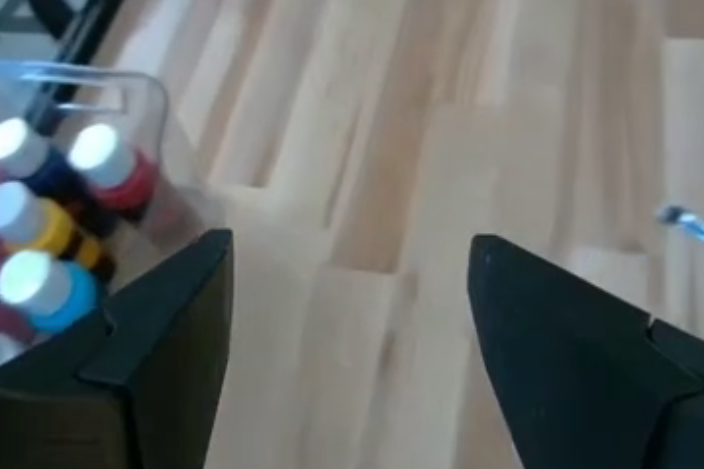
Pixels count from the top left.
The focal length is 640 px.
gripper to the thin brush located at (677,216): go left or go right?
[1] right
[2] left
1
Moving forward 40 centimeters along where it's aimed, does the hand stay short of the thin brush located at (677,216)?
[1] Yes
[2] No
2
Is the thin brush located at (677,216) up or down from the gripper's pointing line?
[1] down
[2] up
1
